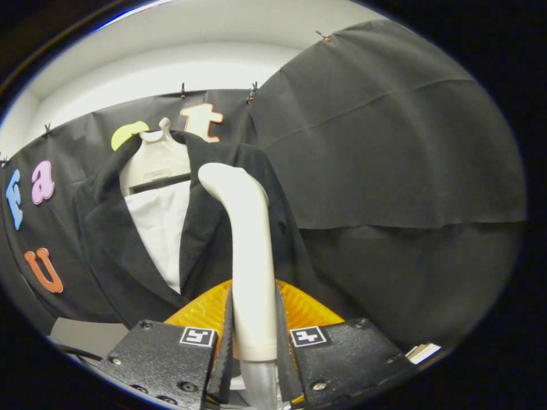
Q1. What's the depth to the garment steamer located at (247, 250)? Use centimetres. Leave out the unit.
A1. 11.9

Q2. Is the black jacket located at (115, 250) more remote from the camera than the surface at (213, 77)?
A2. No.

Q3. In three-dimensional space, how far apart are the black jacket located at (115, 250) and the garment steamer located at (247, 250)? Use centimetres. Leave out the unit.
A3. 21.9

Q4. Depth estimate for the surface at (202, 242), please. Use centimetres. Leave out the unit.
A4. 24.2

